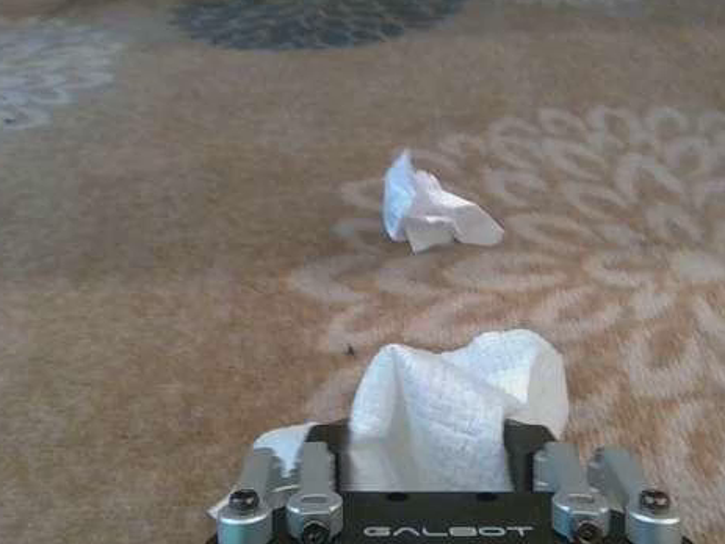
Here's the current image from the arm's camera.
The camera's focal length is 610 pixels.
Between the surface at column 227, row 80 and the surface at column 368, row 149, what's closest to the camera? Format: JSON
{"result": "surface at column 368, row 149"}

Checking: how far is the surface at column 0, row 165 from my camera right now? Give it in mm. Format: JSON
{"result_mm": 503}

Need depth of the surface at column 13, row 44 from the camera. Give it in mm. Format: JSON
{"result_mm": 745}

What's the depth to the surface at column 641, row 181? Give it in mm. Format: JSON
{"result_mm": 418}

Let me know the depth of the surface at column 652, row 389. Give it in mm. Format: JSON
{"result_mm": 276}

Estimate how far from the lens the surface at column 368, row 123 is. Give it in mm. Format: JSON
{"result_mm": 518}

